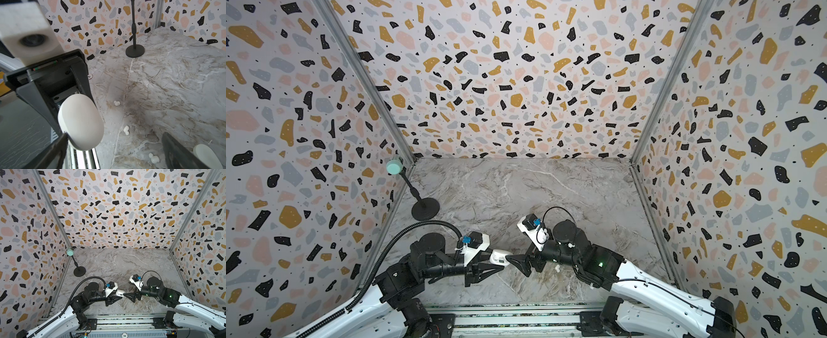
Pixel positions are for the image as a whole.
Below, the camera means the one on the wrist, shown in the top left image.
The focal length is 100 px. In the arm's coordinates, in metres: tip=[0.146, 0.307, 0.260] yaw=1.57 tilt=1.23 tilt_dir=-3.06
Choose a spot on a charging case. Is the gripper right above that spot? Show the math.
Charging case: pixel (81, 121)
Spot straight below the gripper: (131, 163)
Error right in the image ≈ -0.036 m
Error up in the image ≈ 0.016 m
Image right, in the arm's axes = (cos(yaw), sin(yaw)) = (cos(1.57), sin(1.57)) = (0.001, 1.000)
Image up, in the arm's axes = (-sin(yaw), cos(yaw)) = (-1.000, 0.001)
Move = error right × image right + error up × image up = -0.036 × (0.001, 1.000) + 0.016 × (-1.000, 0.001) = (-0.016, -0.036) m
Target = tip + move = (0.146, 0.307) + (-0.016, -0.036) = (0.130, 0.271) m
Length of the move = √((-0.016)² + (-0.036)²) = 0.039 m
Lined up (within 0.02 m)? 0.039 ≥ 0.02, so no
